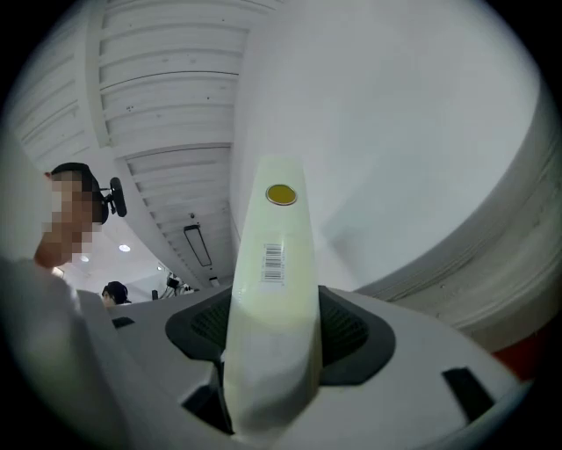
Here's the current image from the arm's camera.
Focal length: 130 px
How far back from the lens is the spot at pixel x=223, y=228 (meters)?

around 2.455 m

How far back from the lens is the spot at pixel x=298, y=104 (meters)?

around 0.352 m

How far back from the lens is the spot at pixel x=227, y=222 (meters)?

around 2.395 m

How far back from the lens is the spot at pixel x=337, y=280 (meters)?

around 0.365 m

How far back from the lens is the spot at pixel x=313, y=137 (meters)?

around 0.342 m

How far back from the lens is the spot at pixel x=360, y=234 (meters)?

around 0.282 m

